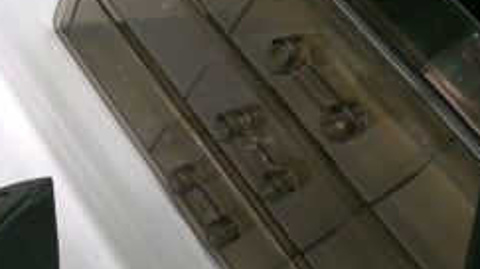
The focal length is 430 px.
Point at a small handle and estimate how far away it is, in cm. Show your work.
Location: (344, 115)
Edge pixels: (274, 39), (356, 135)
Apparent size = √((356 − 274)² + (135 − 39)²) = 126 px
Actual size ≈ 3.6 cm
Depth = focal length × actual size ÷ apparent size = 430 × 3.6 ÷ 126 = 12.3 cm
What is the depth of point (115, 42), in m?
0.182
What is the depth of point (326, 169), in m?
0.136
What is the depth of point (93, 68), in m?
0.196
